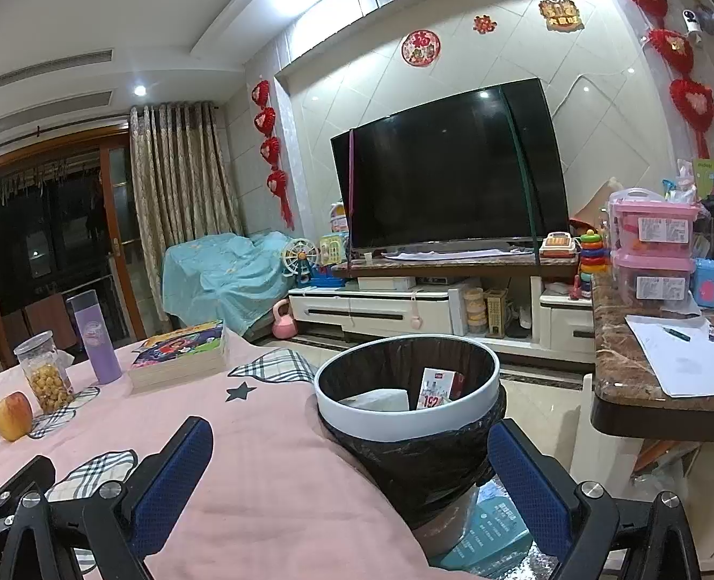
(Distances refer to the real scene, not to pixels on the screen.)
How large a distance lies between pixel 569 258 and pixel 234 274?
1945 millimetres

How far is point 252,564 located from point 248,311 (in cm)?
197.6

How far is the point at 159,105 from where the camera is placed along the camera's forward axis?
2.280 metres

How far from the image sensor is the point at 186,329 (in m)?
0.624

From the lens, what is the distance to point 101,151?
2.116 m

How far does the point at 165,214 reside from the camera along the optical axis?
2464mm

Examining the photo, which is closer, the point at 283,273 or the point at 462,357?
the point at 462,357

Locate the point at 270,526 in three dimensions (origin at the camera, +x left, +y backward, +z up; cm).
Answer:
(6.2, -18.7, -16.8)

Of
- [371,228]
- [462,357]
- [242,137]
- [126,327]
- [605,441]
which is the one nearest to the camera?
[462,357]

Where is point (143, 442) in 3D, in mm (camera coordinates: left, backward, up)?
(263, -311, -180)

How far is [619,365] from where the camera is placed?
33.0 centimetres

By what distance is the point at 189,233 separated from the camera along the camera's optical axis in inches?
104.30

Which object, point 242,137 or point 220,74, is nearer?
point 220,74

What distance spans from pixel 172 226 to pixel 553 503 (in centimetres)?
302.2

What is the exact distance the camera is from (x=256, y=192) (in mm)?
2760

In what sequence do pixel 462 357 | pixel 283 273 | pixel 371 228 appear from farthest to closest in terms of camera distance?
1. pixel 283 273
2. pixel 371 228
3. pixel 462 357

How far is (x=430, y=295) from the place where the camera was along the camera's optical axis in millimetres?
1462

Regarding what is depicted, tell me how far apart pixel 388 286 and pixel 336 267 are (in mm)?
353

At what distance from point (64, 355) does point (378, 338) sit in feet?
7.073

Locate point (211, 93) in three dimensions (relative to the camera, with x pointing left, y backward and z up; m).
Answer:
(1.328, -2.486, 1.882)

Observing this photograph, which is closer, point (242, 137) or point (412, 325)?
point (412, 325)

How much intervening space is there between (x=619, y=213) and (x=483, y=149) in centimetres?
92.1

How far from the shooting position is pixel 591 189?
1.135 meters
